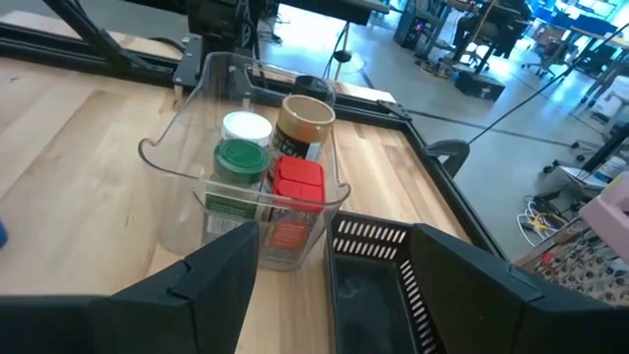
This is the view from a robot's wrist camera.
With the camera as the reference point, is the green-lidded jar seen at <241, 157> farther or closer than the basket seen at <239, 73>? Closer
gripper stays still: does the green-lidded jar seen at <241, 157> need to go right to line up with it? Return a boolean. True
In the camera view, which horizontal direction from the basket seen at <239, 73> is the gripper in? Right
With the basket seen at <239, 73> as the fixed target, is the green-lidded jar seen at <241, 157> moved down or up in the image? Up
